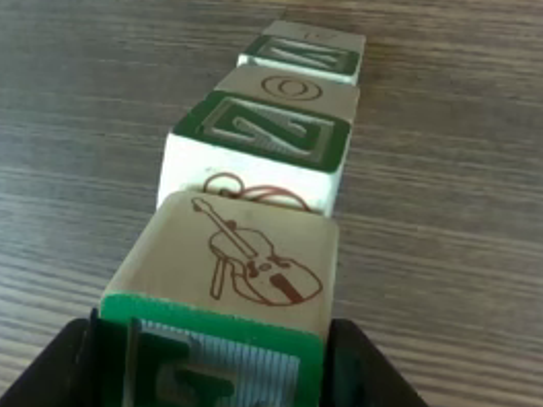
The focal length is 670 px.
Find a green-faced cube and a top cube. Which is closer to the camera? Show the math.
Green-faced cube: at (216, 297), depth: about 8.9 cm
Top cube: at (305, 48), depth: about 18.9 cm
Depths: 8.9 < 18.9
Closer: green-faced cube
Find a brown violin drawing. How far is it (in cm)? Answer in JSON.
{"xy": [272, 280], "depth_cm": 9.3}
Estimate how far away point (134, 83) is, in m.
0.250
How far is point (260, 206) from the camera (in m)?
0.112
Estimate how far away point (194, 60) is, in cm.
24.0
